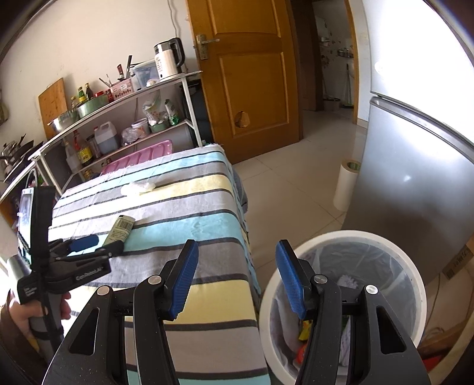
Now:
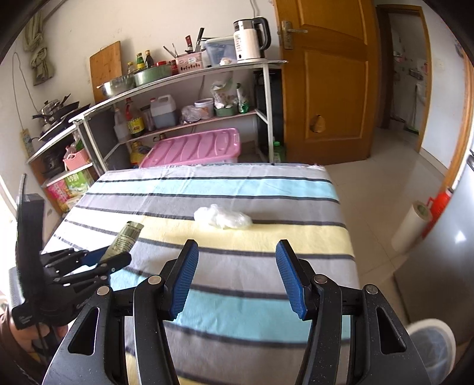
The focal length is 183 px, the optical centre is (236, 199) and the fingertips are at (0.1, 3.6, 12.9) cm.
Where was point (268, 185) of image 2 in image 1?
[171, 165]
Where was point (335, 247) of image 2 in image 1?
[211, 186]
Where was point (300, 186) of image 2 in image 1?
[193, 159]
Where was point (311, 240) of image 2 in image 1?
[193, 186]
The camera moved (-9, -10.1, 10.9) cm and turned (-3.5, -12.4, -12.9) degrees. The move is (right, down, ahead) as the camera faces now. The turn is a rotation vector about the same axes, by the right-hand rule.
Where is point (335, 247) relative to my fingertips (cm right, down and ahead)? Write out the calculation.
Match in image 1: (211, 186)
Lens distortion: too large to triangulate
Depth ≈ 19.7 cm
Right of the camera ≈ 12.3 cm
Down from the camera ≈ 6.0 cm
Offset = (right, down, depth) - fingertips = (12.3, 6.0, 19.7) - (0.1, 3.6, 12.9) = (12.2, 2.4, 6.8) cm
Between the fingers? no
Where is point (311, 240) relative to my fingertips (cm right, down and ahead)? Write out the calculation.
Match in image 1: (193, 186)
Lens distortion: too large to triangulate
Depth ≈ 21.1 cm
Right of the camera ≈ 9.4 cm
Down from the camera ≈ 5.2 cm
Offset = (right, down, depth) - fingertips = (9.4, 5.2, 21.1) - (0.1, 3.6, 12.9) = (9.3, 1.6, 8.2) cm
Between the fingers? no
